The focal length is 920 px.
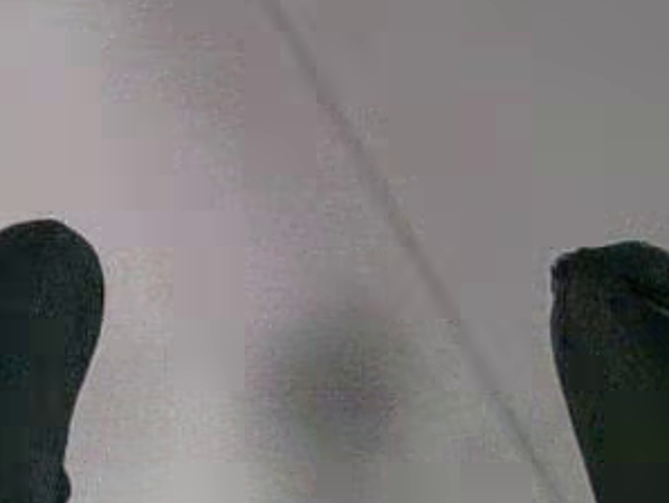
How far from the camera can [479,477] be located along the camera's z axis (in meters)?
0.738

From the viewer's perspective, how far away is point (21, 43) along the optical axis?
84.0 centimetres

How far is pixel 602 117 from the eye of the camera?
2.807 feet

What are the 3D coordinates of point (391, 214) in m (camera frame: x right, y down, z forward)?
(0.049, -0.033, 0.811)

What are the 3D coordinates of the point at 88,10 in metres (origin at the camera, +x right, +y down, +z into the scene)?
(-0.236, -0.232, 0.853)

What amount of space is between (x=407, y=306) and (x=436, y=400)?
0.082 meters

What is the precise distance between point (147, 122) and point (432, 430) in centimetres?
36.8

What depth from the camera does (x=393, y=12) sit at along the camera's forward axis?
0.867 metres

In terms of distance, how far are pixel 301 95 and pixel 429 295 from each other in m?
0.217

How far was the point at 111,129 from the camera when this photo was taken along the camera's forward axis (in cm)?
82.0

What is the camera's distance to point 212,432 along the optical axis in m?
0.736

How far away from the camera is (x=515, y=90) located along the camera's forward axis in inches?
33.69

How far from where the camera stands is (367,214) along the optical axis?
0.810 metres

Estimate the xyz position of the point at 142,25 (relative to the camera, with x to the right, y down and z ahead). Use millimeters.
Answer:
(-183, -215, 851)

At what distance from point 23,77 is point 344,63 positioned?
30.1cm

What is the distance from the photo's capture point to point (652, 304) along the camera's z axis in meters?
0.083

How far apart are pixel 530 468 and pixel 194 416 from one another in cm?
26.9
